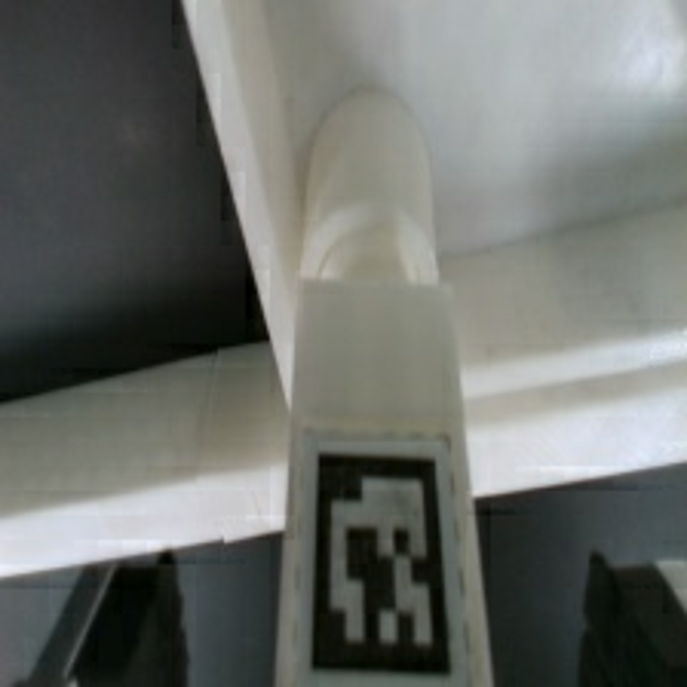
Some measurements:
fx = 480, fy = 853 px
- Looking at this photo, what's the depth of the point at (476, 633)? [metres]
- 0.071 m or so.
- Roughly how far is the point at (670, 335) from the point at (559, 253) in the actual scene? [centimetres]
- They're about 2.9 cm apart.
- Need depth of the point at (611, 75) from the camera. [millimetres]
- It's roughly 120 mm from the lens.
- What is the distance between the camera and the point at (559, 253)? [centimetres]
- Maybe 13.8 cm.
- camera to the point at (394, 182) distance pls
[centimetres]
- I'd say 11.3 cm.
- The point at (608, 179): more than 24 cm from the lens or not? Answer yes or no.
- No.
